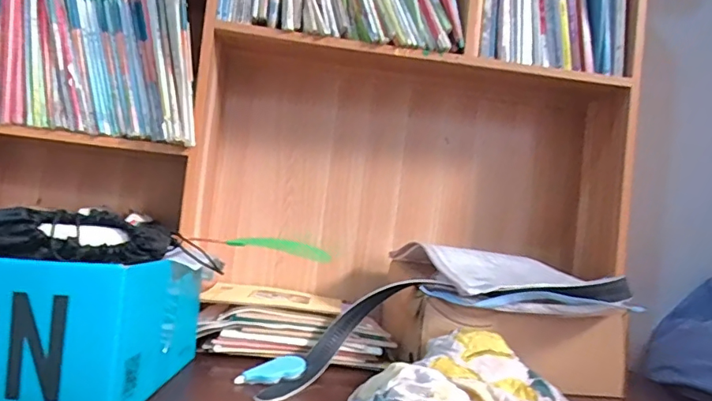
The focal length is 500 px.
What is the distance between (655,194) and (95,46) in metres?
1.191

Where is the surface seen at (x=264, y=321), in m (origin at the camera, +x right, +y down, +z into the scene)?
(-0.149, 0.198, 0.812)

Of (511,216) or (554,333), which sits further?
(511,216)

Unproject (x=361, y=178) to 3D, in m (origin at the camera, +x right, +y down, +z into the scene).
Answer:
(0.011, -0.047, 1.067)

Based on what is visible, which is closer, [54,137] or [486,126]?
[54,137]

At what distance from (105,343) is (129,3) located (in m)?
0.610

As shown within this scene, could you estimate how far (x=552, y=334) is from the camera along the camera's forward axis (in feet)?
2.604

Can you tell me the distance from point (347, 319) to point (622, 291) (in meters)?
0.408

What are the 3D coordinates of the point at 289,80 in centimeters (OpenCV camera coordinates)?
(-13.3, -24.0, 99.0)

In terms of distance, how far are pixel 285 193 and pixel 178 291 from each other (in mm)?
385

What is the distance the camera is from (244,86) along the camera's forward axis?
3.324 feet

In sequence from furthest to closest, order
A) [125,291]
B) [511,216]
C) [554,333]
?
[511,216] > [554,333] > [125,291]

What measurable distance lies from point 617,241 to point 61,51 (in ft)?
4.155

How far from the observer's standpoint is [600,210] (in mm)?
1160

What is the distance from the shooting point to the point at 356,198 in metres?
1.055

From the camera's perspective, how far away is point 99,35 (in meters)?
0.830

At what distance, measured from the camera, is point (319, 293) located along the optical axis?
104.3 centimetres

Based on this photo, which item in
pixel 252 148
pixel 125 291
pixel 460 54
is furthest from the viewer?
pixel 252 148

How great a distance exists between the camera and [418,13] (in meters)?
0.874

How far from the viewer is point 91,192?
101.2cm

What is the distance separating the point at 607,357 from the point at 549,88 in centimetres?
48.1

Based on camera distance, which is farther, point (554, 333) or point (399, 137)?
point (399, 137)

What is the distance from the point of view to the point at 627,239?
49.62 inches
